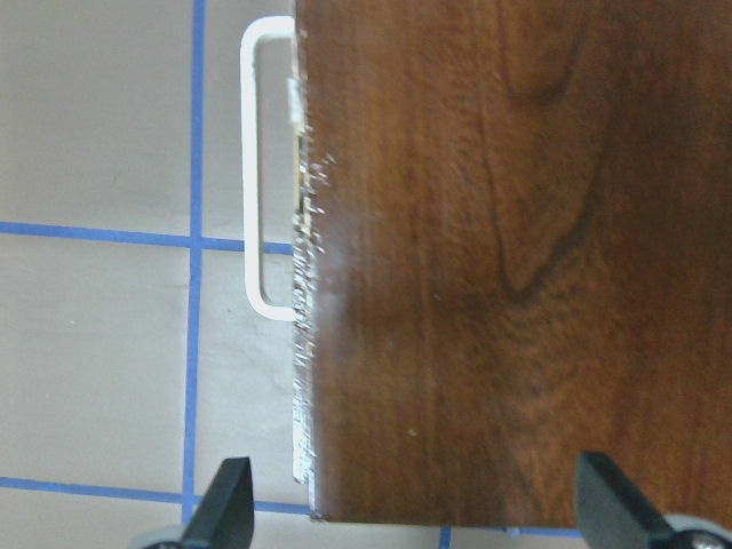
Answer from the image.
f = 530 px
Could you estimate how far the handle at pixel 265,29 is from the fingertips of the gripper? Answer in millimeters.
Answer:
244 mm
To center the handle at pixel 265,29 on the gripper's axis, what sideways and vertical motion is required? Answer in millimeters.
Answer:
left 70 mm / up 177 mm
